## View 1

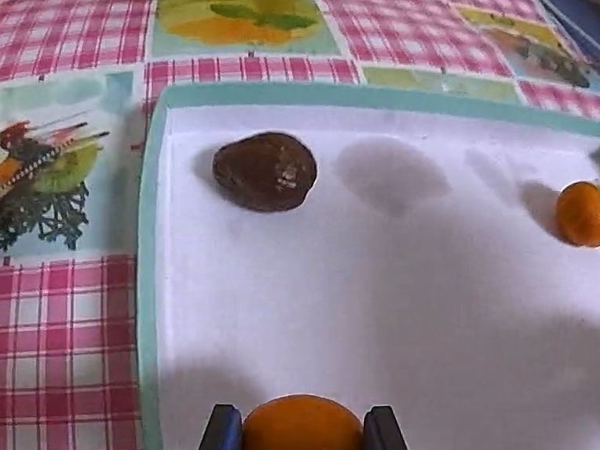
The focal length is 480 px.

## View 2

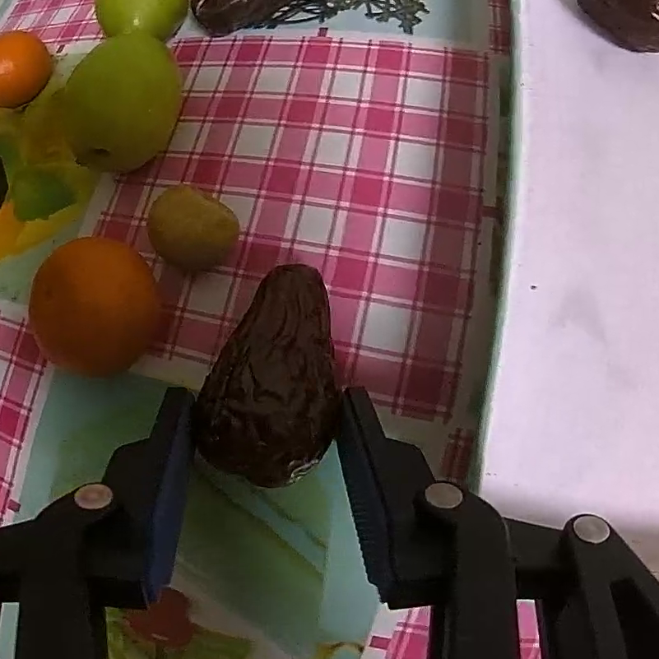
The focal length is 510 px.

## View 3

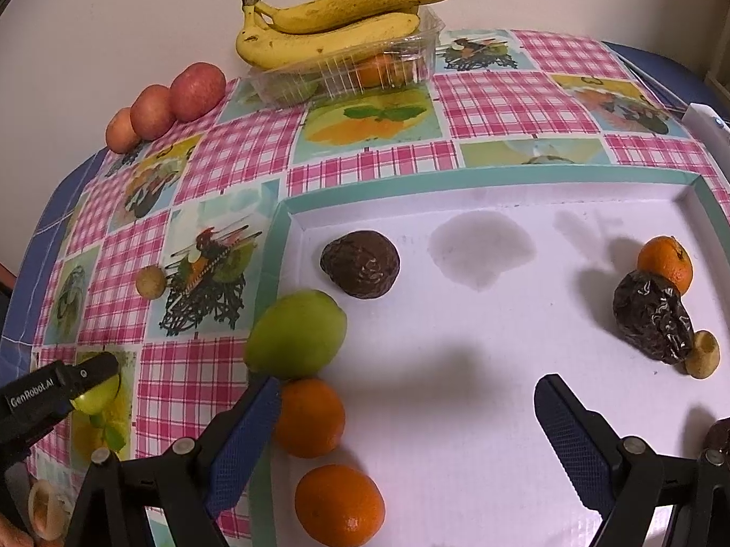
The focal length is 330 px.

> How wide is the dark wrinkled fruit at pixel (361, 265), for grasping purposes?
0.035 metres
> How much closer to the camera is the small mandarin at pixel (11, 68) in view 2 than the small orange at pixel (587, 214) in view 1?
0.036 metres
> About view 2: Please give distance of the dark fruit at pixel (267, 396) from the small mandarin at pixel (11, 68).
0.160 metres
